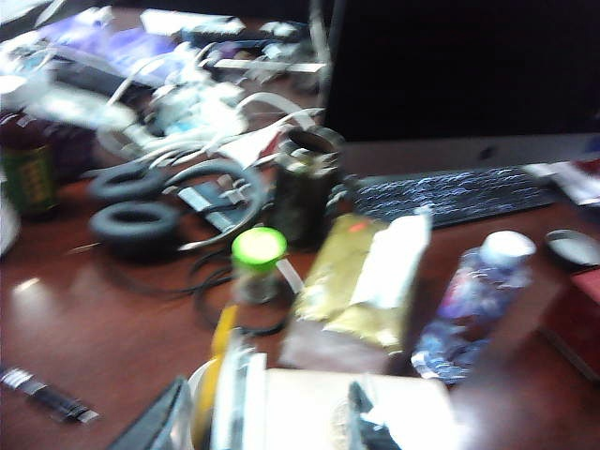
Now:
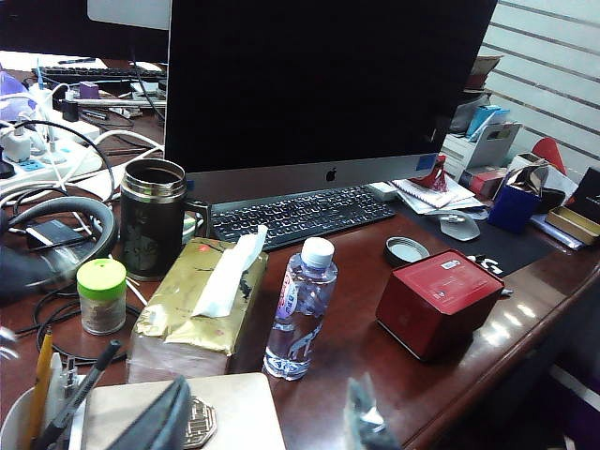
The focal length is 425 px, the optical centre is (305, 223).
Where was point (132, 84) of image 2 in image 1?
[271, 45]
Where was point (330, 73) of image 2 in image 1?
[512, 32]
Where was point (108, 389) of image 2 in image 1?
[280, 372]
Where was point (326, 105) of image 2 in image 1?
[500, 71]
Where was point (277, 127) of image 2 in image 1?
[440, 95]
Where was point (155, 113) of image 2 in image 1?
[291, 75]
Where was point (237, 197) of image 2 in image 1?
[385, 171]
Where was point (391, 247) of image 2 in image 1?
[554, 242]
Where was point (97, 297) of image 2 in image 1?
[254, 268]
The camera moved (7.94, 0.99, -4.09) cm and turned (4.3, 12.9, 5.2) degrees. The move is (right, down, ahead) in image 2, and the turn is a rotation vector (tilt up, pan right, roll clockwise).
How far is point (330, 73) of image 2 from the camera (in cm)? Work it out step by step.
Match in image 1: (512, 32)
Lens distortion: small
Corrected for the turn = (512, 32) rotated by (-4.3, -12.9, -5.2) degrees = (385, 69)
Shift in x = 385 - 330 = 55 px
Pixels from centre = 385 - 305 = 80 px
Depth = (focal length * move right - pixels from centre * move ahead) / shift = (425 * 7.94 - 80 * (-4.09)) / 55 = (3374.5 - (-327.2)) / 55 = 3701.7 / 55 = 67.3 cm
